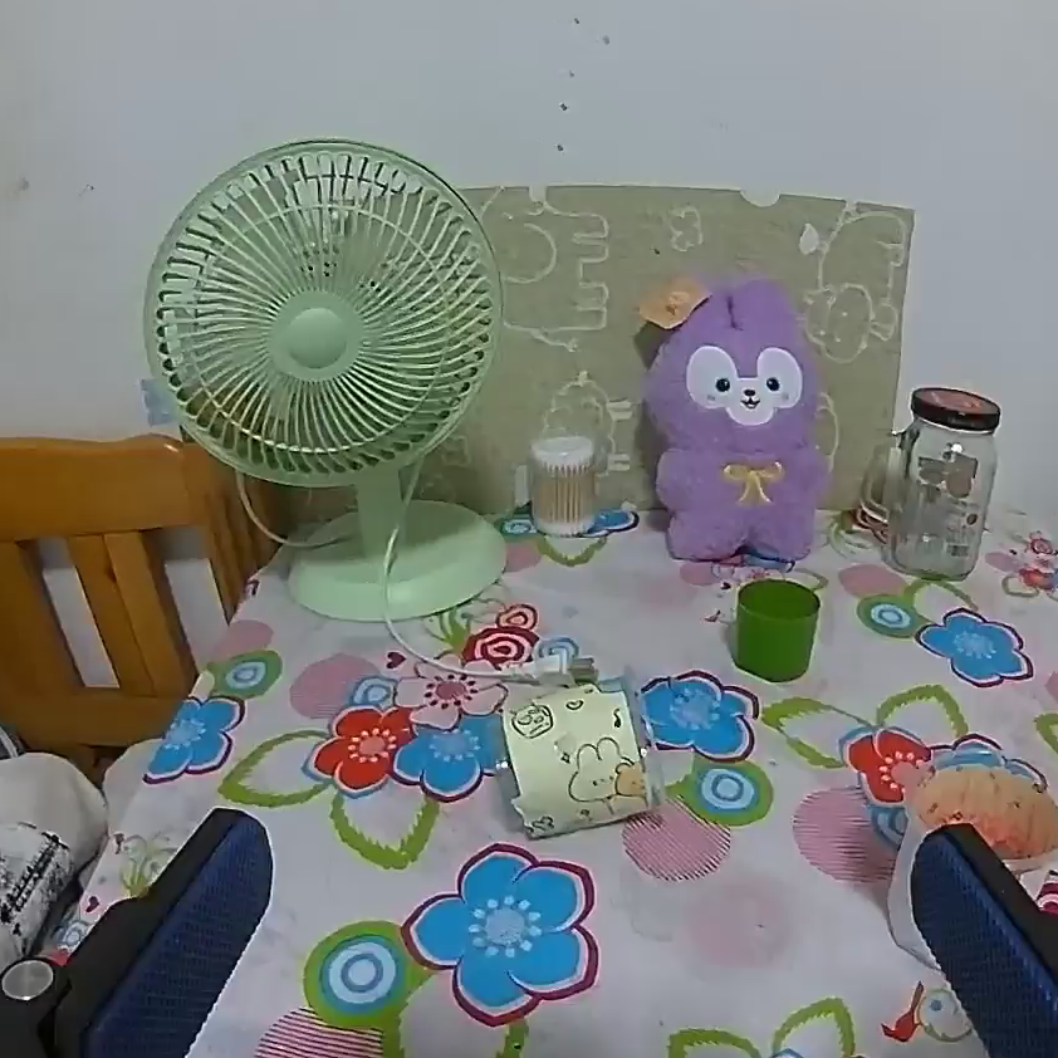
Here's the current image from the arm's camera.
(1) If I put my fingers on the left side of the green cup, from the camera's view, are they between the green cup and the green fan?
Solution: Yes
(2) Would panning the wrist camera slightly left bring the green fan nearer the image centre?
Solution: Yes
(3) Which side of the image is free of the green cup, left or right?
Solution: Left
